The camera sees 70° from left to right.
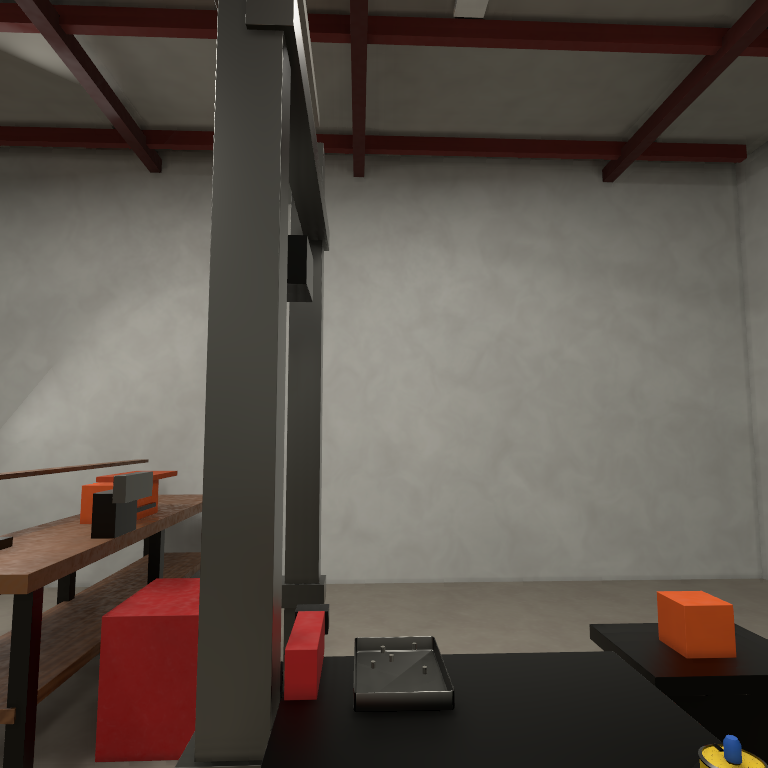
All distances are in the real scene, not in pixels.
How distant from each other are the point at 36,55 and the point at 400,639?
5.32m

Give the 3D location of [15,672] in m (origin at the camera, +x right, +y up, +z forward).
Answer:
(-1.532, -1.200, 2.273)

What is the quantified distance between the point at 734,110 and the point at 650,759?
237.26 inches

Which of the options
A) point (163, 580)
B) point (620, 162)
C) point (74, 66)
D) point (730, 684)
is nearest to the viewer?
point (730, 684)

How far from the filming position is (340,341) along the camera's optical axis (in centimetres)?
584.4

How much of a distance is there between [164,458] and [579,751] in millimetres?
5248

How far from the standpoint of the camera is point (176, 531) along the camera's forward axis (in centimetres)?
557.6

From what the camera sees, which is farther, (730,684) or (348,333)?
(348,333)

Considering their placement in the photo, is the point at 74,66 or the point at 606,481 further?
the point at 606,481

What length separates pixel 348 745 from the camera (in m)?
1.14

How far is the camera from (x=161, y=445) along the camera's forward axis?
5.65 m

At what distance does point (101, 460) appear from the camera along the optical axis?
561.0 centimetres

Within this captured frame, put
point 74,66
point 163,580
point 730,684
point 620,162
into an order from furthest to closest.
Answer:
point 620,162 → point 74,66 → point 163,580 → point 730,684

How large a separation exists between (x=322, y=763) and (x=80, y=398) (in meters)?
5.52

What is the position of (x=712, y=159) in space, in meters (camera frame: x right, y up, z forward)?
(3.491, 2.386, 5.809)

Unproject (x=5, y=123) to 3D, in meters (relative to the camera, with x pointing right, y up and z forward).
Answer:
(-3.763, 2.590, 5.434)

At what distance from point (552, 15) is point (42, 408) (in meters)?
5.84

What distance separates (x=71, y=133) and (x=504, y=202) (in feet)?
14.88

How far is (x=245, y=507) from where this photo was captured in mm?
1369

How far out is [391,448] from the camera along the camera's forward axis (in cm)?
575.8

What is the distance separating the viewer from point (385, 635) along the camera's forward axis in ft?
13.57

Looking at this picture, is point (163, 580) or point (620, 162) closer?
point (163, 580)

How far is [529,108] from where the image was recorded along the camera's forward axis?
5.19m
